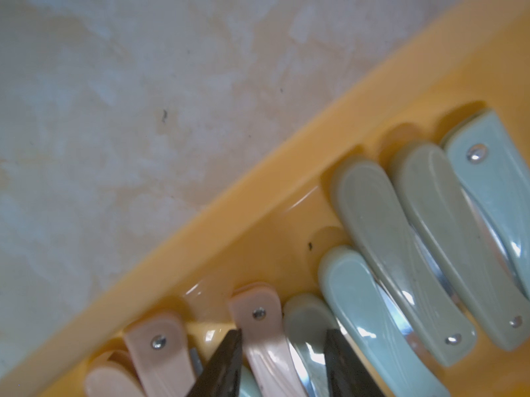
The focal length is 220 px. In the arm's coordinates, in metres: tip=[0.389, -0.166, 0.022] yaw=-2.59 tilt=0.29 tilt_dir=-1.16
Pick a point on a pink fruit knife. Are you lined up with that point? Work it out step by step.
Pink fruit knife: pixel (261, 343)
Going straight down, the gripper lands at: (275, 332)
Offset right in the image ≈ -0.006 m
Offset up in the image ≈ -0.002 m
Image right, in the arm's axes = (cos(yaw), sin(yaw)) = (cos(-2.59), sin(-2.59)) = (-0.852, -0.524)
Image up, in the arm's axes = (-sin(yaw), cos(yaw)) = (0.524, -0.852)
Move = offset right · image right + offset up · image up = -0.006 · (-0.852, -0.524) + (-0.002) · (0.524, -0.852) = (0.004, 0.005) m
Target = tip + move = (0.389, -0.166) + (0.004, 0.005) = (0.393, -0.161) m
Length of the move = √(0.004² + 0.005²) = 0.006 m
Lined up (within 0.02 m)? 0.006 < 0.02, so yes
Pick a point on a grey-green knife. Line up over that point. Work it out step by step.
Grey-green knife: pixel (306, 319)
Going straight down, the gripper lands at: (275, 332)
Offset right in the image ≈ 0.012 m
Offset up in the image ≈ 0.009 m
Image right, in the arm's axes = (cos(yaw), sin(yaw)) = (cos(-2.59), sin(-2.59)) = (-0.852, -0.524)
Image up, in the arm's axes = (-sin(yaw), cos(yaw)) = (0.524, -0.852)
Move = offset right · image right + offset up · image up = 0.012 · (-0.852, -0.524) + 0.009 · (0.524, -0.852) = (-0.006, -0.014) m
Target = tip + move = (0.389, -0.166) + (-0.006, -0.014) = (0.383, -0.180) m
Length of the move = √((-0.006)² + (-0.014)²) = 0.015 m
Lined up before the move (within 0.02 m)? 0.015 < 0.02, so yes
